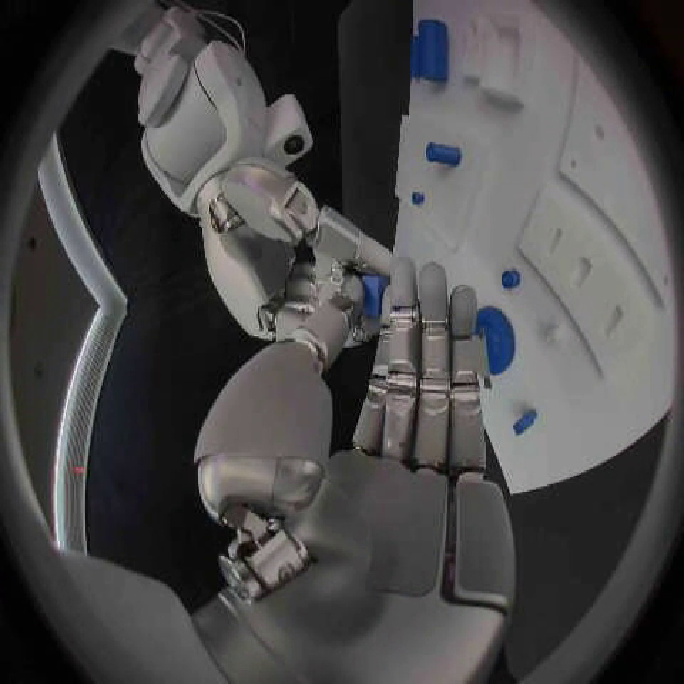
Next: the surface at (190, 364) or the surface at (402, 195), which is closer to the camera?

The surface at (402, 195)

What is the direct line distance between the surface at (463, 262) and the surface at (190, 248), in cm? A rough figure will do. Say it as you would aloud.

One hundred seventy-two centimetres

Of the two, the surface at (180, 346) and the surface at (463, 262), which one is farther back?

The surface at (180, 346)

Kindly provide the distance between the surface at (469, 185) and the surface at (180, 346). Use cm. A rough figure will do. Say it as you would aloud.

One hundred twenty-two centimetres

